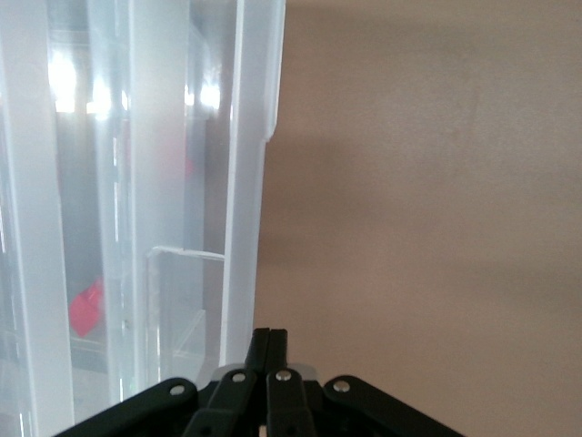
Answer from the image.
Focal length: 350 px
how far away is point <211, 18> from the camera in this shot
Depth: 0.287 meters.

Do you have the box wall in sight?
yes

Length of the straight line joining point <293, 222> and point <387, 251>?
Estimated: 0.090 meters.

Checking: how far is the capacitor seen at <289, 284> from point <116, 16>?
I can't find the capacitor in this picture.

